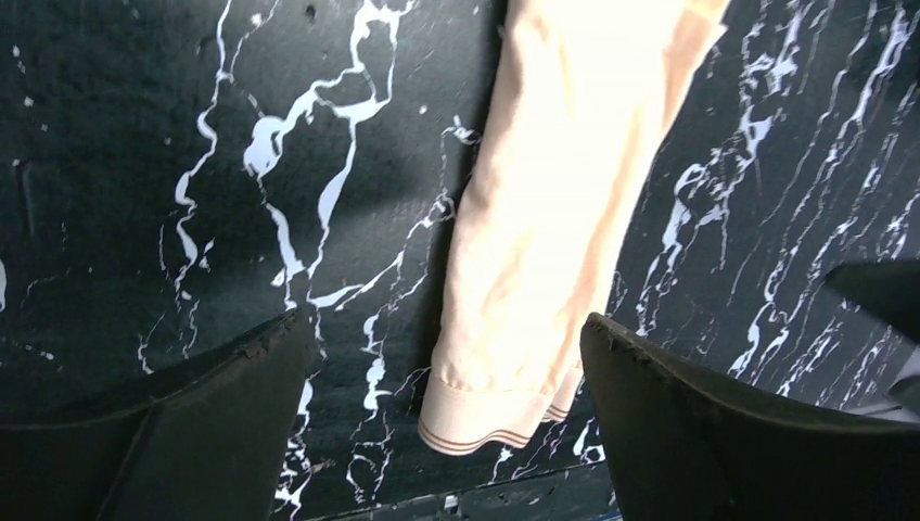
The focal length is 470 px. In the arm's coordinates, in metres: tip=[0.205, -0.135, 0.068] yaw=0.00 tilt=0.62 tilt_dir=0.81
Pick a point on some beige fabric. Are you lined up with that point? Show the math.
Beige fabric: at (602, 56)
Going straight down, the gripper lands at: (386, 256)
Offset right in the picture ≈ 0.086 m
Offset up in the picture ≈ 0.076 m
Picture right, in the arm's axes = (cos(yaw), sin(yaw)) = (cos(0.00), sin(0.00)) = (1.000, 0.000)
Picture up, in the arm's axes = (-sin(yaw), cos(yaw)) = (0.000, 1.000)
Move = offset right × picture right + offset up × picture up = 0.086 × (1.000, 0.000) + 0.076 × (0.000, 1.000) = (0.086, 0.076) m
Goal = tip + move = (0.205, -0.135) + (0.086, 0.076) = (0.291, -0.059) m
Distance to move = √(0.086² + 0.076²) = 0.115 m
Lined up (within 0.02 m)? 0.115 ≥ 0.02, so no
